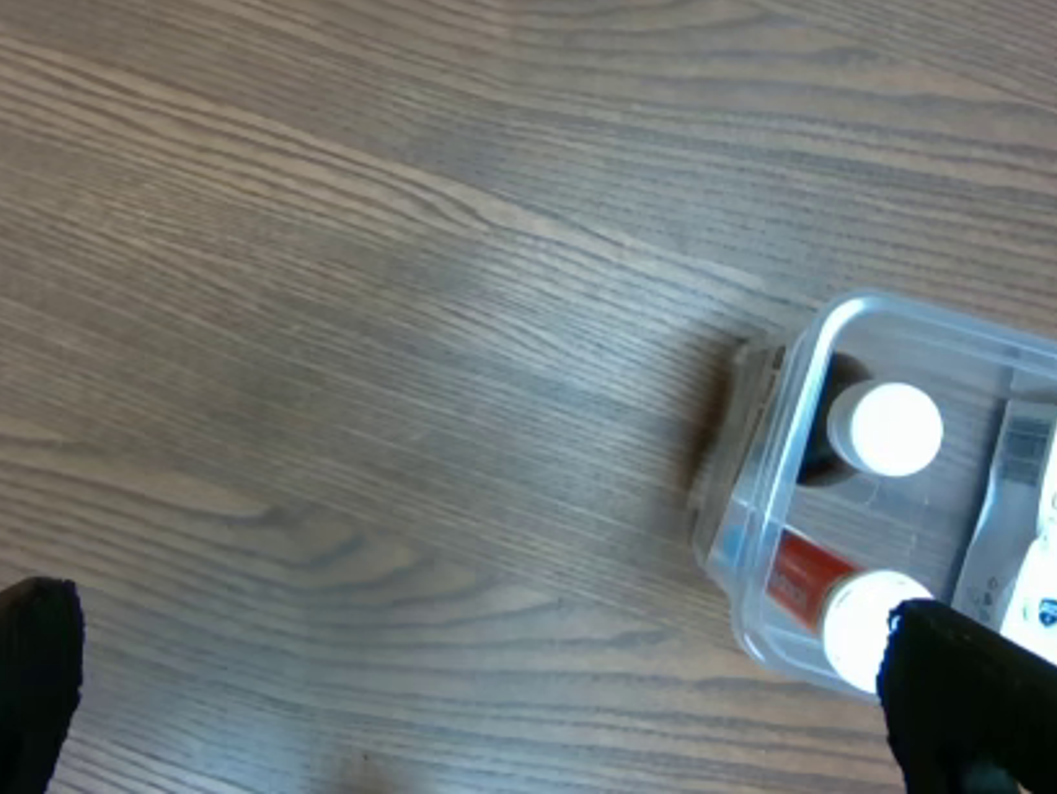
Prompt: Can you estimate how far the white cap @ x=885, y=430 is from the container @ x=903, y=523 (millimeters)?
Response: ~144 mm.

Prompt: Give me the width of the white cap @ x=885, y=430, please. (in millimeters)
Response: ~37 mm.

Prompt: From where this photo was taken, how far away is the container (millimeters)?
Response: ~376 mm.

